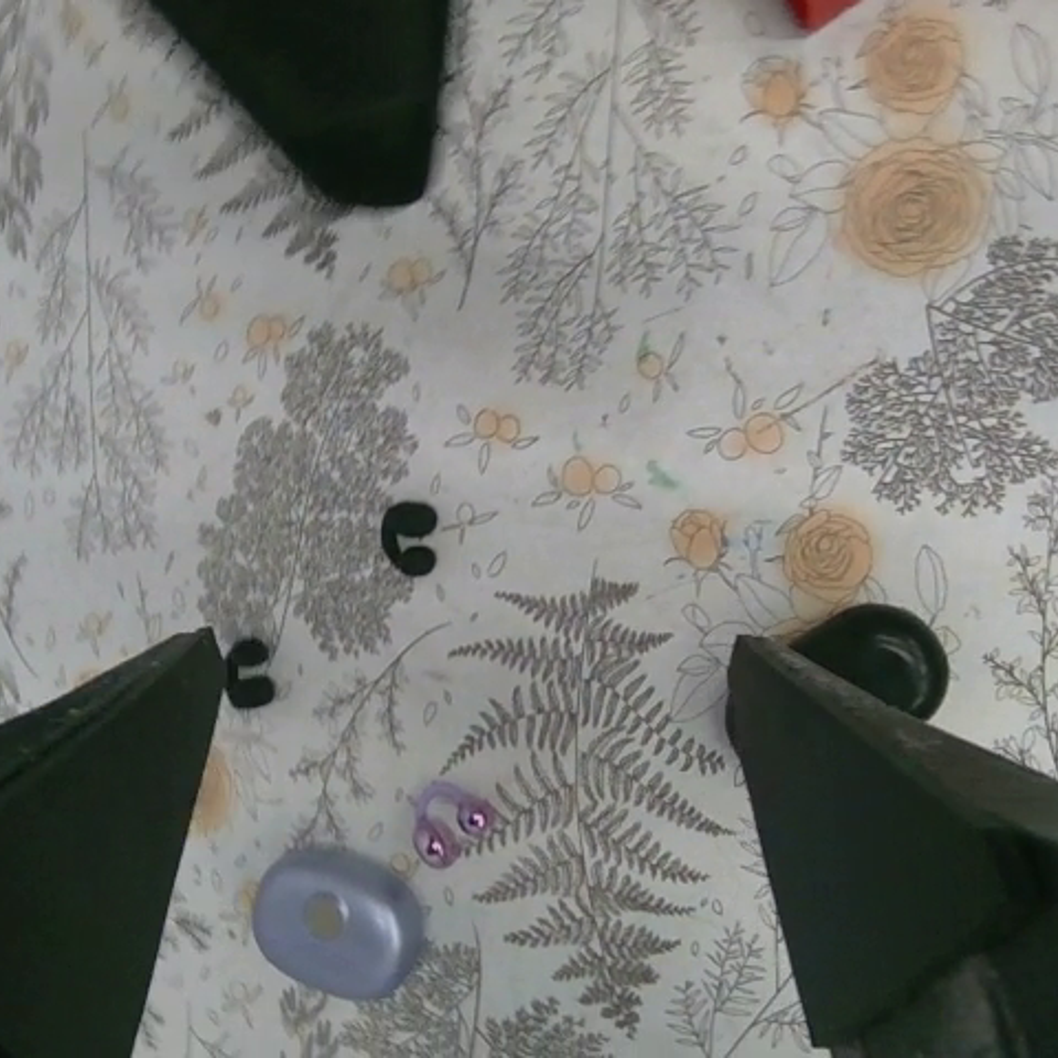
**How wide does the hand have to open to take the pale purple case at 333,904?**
62 mm.

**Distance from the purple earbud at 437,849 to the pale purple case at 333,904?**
40 mm.

